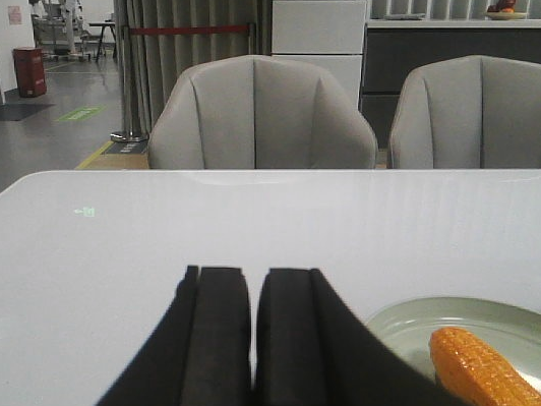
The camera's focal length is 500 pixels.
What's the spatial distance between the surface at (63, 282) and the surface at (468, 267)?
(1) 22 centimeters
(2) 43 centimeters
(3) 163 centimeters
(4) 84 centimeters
2
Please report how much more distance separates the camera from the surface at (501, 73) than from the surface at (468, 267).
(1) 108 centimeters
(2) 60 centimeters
2
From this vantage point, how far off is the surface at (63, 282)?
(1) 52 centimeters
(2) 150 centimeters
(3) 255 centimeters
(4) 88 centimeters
1
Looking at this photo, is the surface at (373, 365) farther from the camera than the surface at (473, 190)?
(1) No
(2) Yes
1
